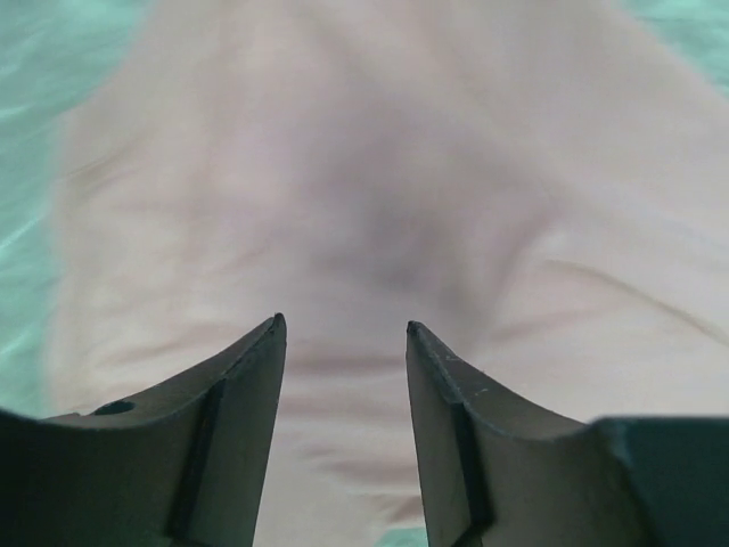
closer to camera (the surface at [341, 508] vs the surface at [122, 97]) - the surface at [122, 97]
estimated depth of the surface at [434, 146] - 0.228 m
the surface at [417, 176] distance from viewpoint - 0.232 m
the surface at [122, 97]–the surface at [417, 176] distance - 0.145 m
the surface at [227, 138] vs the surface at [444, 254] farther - the surface at [444, 254]
